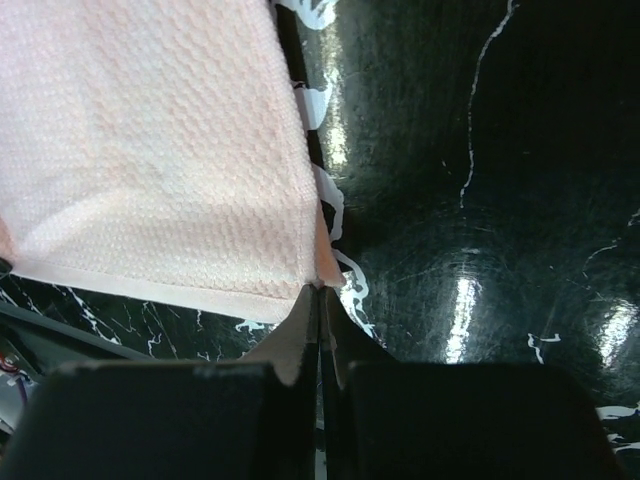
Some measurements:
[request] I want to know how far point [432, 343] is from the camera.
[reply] About 0.168 m.
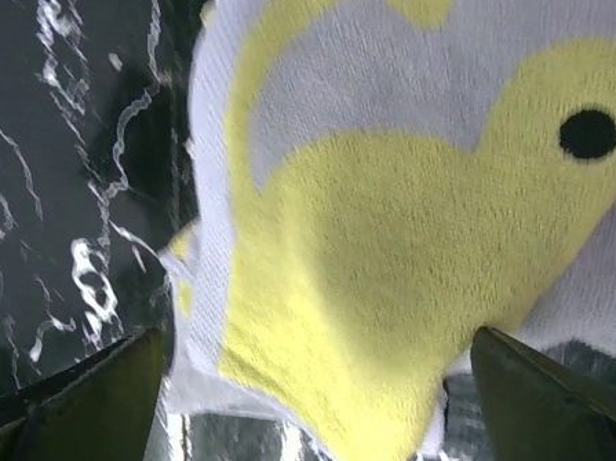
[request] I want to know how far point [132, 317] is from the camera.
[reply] About 0.275 m.
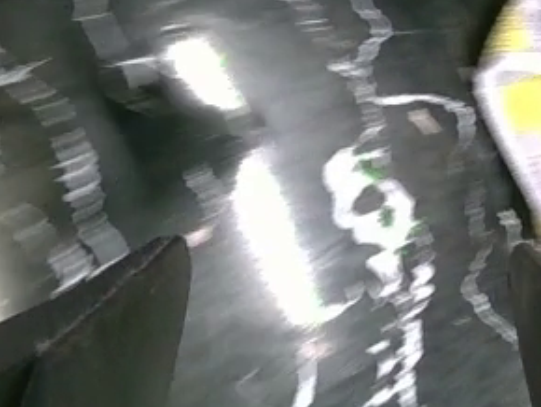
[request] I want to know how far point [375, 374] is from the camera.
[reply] About 0.279 m.
